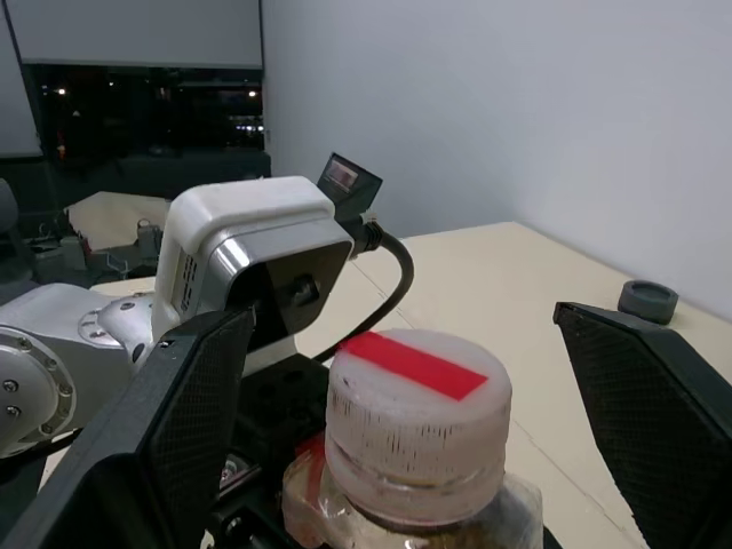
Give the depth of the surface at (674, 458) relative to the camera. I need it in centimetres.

6.6 centimetres or so.

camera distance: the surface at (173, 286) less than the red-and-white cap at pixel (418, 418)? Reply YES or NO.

NO

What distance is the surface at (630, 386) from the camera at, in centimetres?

Looks like 7.7 centimetres.

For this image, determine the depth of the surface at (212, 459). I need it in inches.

Somewhere near 3.0 inches.

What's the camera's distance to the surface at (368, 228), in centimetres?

Depth: 15.9 centimetres.

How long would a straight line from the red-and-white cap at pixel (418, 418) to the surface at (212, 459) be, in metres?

0.035 metres

